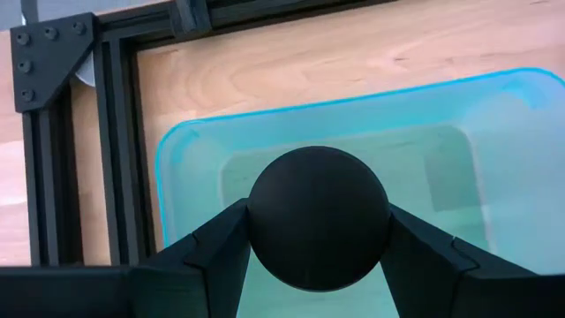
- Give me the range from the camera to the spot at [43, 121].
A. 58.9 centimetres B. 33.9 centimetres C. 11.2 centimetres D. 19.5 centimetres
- D. 19.5 centimetres
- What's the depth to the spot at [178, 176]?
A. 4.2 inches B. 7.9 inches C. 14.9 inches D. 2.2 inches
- B. 7.9 inches
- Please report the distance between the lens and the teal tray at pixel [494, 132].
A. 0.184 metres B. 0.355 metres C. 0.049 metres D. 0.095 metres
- A. 0.184 metres
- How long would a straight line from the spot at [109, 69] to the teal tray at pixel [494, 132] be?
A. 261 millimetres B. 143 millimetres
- A. 261 millimetres
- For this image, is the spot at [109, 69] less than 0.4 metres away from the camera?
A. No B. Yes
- B. Yes
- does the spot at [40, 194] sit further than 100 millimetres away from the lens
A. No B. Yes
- B. Yes
